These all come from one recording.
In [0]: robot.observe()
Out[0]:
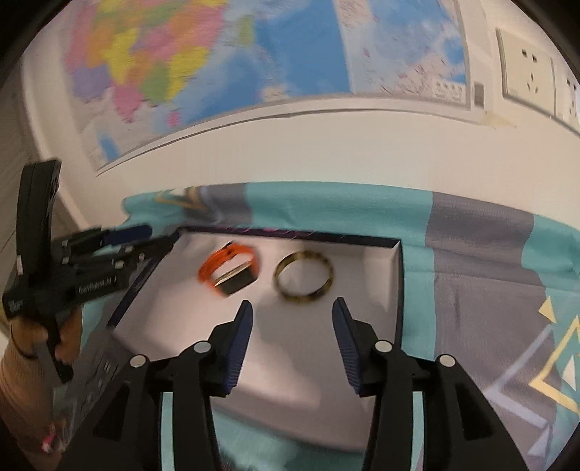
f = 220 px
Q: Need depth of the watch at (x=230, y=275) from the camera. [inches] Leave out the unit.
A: 8.6
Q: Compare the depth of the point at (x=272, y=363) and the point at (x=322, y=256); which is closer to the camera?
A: point at (x=272, y=363)
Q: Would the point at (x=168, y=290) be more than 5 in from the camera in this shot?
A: Yes.
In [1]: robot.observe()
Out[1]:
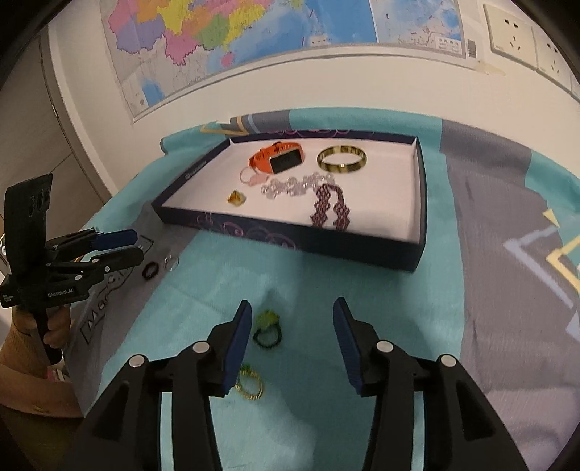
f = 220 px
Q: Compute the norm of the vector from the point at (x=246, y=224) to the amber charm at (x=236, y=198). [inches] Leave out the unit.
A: 2.6
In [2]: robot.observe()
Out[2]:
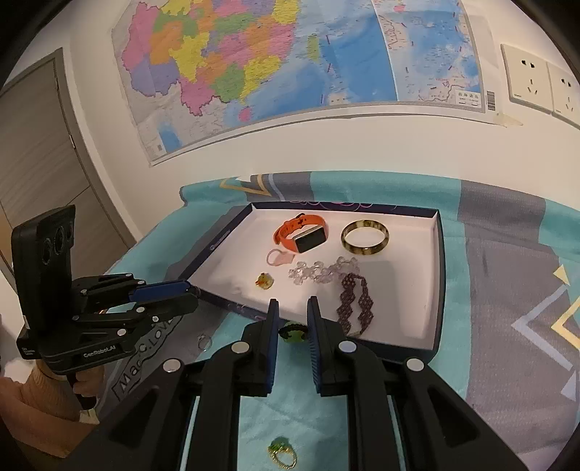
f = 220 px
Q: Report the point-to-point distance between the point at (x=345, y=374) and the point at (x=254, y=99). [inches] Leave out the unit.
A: 16.8
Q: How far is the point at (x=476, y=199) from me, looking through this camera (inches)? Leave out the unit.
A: 9.4
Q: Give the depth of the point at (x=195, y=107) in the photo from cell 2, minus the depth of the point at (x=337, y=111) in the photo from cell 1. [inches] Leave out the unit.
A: 3.8
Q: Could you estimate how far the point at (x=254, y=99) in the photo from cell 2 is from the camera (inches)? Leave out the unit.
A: 13.2
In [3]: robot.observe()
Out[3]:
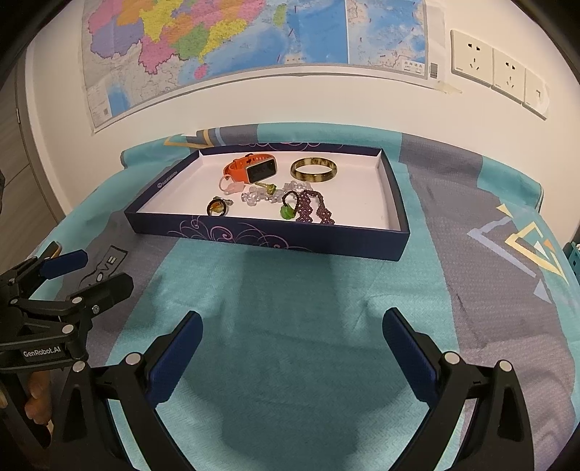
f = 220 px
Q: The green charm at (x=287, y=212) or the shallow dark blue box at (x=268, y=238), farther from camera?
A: green charm
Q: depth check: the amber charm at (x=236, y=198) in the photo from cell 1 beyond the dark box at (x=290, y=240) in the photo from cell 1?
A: Yes.
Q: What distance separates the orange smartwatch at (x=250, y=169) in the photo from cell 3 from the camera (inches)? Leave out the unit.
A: 10.3
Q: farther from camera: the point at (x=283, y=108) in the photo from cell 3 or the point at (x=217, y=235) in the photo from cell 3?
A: point at (x=283, y=108) in the photo from cell 3
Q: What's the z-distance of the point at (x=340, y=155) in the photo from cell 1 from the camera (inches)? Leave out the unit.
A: 10.5
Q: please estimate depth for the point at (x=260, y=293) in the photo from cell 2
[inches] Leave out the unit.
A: 10.0
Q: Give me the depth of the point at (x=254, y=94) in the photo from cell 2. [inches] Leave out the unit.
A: 12.9
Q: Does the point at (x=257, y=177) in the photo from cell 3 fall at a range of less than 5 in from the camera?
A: No.
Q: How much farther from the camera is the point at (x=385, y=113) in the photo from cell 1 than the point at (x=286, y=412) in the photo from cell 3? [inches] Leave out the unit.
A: 6.8
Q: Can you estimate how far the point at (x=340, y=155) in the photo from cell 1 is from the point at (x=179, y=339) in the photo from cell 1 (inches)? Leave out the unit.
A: 10.8
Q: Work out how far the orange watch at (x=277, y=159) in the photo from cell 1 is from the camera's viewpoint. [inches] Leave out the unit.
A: 10.0
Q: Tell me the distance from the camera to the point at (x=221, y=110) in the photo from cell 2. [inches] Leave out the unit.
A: 15.0
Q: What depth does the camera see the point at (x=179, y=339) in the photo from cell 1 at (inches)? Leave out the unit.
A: 5.8
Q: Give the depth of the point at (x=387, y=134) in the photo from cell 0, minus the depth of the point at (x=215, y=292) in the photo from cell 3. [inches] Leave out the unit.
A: 1.8
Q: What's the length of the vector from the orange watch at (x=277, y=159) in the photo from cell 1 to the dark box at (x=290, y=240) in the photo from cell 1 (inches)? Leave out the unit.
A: 5.2
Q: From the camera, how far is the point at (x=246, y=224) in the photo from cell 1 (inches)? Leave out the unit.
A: 7.2
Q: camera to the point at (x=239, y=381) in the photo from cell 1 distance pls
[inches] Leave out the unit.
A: 4.7
